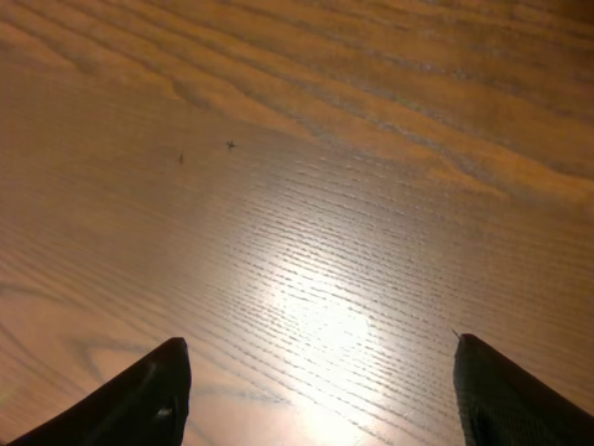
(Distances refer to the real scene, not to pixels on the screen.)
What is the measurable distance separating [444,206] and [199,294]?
17.6 centimetres

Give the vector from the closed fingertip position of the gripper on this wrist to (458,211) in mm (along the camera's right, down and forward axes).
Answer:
(83, -41, 120)

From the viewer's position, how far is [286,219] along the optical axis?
0.825ft

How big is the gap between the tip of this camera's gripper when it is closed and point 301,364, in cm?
18.6

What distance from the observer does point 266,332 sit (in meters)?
0.275

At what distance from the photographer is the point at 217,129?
0.836ft

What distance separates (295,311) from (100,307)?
0.165m

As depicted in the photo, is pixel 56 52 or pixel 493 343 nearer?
pixel 493 343

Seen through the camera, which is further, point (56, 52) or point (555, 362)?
point (56, 52)

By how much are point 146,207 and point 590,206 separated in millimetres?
269

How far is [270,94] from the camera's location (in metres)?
0.238

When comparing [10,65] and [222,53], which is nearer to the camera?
[222,53]

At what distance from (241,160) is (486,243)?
152mm

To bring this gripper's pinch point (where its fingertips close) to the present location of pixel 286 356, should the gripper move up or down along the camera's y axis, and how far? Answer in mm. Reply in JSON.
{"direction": "down", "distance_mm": 56}

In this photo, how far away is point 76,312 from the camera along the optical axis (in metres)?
0.335

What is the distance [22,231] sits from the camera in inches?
13.18

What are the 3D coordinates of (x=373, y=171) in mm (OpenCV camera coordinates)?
(43, -29, 226)

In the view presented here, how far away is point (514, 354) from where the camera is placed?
22.0 centimetres

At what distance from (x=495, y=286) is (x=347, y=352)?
0.327ft

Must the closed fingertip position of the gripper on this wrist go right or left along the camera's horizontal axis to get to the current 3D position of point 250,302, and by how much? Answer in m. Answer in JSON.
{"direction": "left", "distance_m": 0.036}

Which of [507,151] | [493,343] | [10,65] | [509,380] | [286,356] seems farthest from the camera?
[10,65]

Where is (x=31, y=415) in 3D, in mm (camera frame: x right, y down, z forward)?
(-247, 179, 386)

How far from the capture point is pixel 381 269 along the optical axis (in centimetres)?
23.7

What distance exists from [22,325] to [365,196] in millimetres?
325

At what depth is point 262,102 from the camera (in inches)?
9.46

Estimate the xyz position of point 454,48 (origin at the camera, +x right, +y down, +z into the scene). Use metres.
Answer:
(0.080, -0.089, 0.199)

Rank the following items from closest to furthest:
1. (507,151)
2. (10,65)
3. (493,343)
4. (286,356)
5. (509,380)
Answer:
(509,380) < (507,151) < (493,343) < (286,356) < (10,65)
